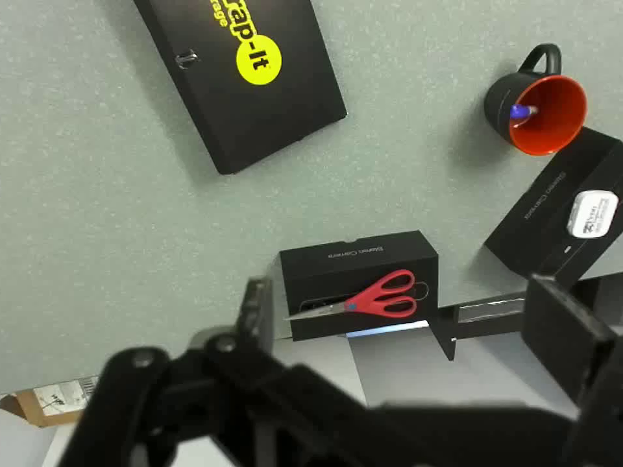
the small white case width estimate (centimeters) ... 5.1
